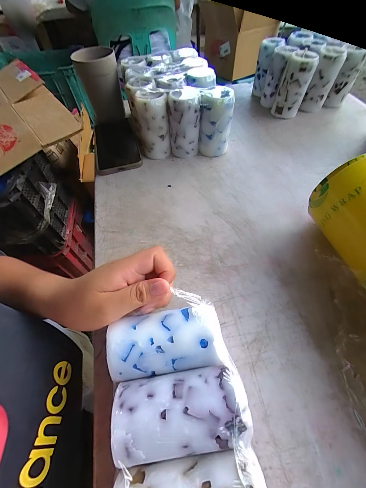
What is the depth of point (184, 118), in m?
0.323
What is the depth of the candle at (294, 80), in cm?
42.1
